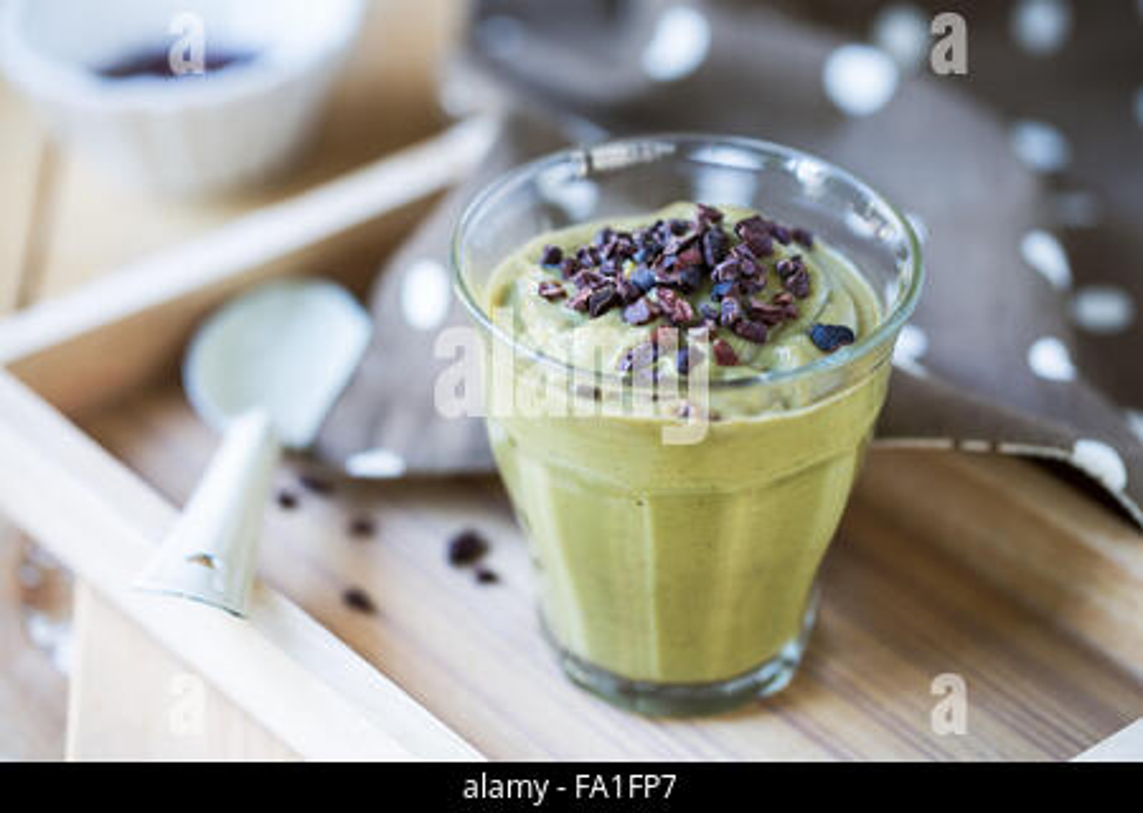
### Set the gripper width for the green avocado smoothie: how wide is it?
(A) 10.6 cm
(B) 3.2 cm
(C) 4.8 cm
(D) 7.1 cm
D

